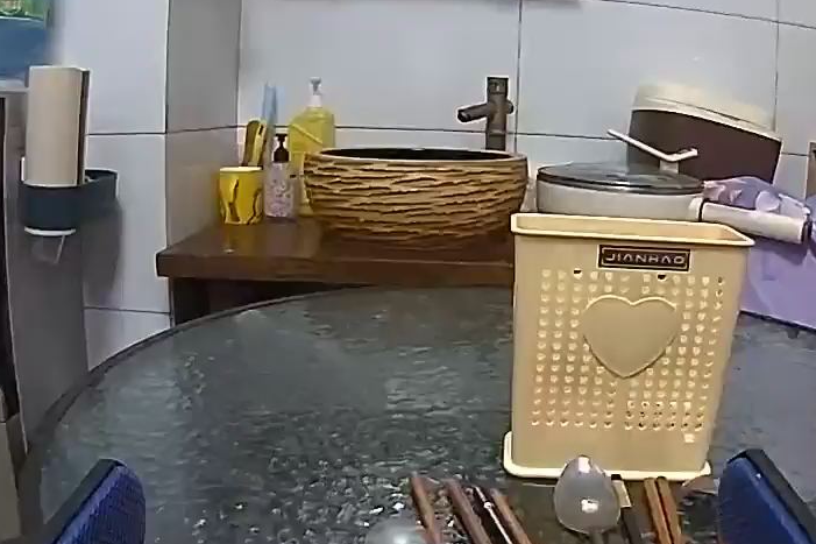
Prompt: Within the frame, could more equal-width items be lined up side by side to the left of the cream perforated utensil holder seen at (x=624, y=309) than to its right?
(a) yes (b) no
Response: a

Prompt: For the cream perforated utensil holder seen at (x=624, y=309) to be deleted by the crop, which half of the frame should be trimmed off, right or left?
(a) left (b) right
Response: b

